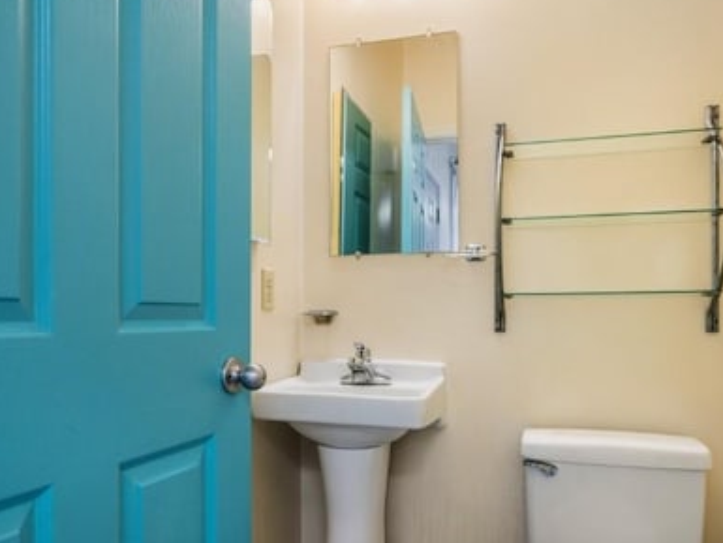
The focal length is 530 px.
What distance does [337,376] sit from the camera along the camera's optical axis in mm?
1693

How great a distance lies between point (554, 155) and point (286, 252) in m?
0.88

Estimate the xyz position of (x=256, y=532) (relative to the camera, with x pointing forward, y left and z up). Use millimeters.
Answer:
(1440, 292, -734)

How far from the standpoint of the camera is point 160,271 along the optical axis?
32.0 inches

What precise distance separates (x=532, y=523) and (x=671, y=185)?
1.03 meters

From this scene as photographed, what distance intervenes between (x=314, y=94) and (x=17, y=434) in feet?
4.91

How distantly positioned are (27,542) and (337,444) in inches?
33.9

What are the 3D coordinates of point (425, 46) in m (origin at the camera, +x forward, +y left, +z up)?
(1.74, -0.21, 0.71)

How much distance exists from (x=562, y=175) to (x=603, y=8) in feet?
1.64

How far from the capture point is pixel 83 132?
697 millimetres

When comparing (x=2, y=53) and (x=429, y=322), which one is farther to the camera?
(x=429, y=322)

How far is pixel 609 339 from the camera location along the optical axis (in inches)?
59.4

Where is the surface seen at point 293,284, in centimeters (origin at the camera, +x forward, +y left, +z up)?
(176, 22, -5)

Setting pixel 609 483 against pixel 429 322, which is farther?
pixel 429 322

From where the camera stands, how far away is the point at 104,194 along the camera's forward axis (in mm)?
722

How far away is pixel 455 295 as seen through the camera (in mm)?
1657

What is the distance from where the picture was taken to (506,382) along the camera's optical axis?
158cm

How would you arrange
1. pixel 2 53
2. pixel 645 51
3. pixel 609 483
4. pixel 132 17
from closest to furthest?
pixel 2 53
pixel 132 17
pixel 609 483
pixel 645 51

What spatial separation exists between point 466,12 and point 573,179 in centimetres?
63

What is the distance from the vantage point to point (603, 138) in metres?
1.56

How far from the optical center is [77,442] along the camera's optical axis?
662 millimetres

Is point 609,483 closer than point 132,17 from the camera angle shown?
No

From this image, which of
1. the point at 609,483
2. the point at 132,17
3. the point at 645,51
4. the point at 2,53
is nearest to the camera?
the point at 2,53
